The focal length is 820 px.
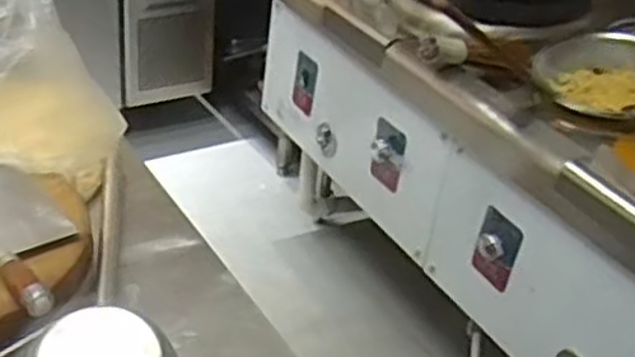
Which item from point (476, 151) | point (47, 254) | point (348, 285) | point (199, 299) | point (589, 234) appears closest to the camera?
point (47, 254)

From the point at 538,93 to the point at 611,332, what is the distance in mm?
553

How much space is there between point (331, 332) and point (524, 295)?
0.83 metres

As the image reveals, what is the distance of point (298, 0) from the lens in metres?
2.11

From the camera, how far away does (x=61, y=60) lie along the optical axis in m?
1.22

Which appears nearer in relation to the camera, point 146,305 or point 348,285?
point 146,305

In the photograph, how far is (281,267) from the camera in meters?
2.46

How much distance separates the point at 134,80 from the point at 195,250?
1.79 m

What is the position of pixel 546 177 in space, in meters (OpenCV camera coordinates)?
(0.391, -0.002, 1.431)

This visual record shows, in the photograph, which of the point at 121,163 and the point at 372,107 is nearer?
the point at 121,163

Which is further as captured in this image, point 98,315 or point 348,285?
point 348,285

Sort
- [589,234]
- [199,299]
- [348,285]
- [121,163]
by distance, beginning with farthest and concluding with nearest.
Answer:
1. [348,285]
2. [589,234]
3. [121,163]
4. [199,299]

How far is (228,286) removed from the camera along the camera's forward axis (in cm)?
108.7

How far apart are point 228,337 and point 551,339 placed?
0.73 meters

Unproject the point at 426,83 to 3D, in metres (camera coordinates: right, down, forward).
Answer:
(0.224, -0.196, 1.705)

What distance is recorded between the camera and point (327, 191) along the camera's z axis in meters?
2.55

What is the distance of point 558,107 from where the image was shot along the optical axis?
163.2 cm

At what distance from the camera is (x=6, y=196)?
40.43 inches

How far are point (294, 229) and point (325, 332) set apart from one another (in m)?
0.42

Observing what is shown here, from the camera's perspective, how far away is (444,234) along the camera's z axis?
172.6 cm

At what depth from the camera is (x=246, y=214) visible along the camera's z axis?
266.9 centimetres

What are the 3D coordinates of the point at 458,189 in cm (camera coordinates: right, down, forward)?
(28.1, 2.3, 166.0)

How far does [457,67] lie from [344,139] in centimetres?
43.5
